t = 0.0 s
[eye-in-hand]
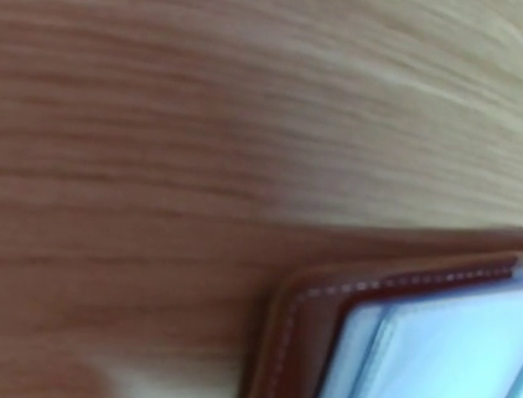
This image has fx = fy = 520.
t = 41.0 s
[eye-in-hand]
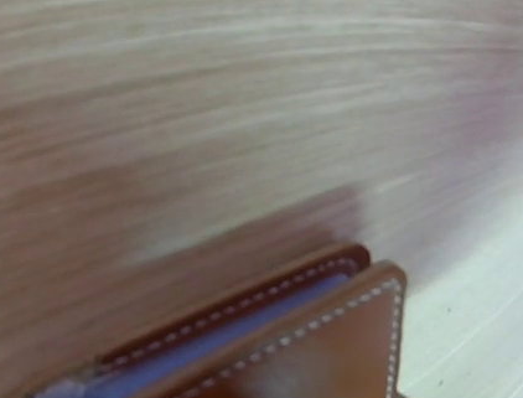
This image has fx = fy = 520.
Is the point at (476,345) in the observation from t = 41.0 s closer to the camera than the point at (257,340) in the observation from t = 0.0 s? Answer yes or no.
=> No
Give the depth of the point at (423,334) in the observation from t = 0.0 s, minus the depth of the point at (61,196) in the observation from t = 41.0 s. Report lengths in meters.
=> 0.022 meters
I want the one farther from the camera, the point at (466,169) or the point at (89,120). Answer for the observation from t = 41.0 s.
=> The point at (466,169)
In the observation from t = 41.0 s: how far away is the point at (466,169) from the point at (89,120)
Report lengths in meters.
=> Around 0.101 meters
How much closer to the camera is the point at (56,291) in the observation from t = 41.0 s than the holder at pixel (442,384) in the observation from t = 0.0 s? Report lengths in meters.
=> 0.030 meters
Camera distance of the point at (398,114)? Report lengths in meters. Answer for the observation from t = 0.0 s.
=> Around 0.077 meters
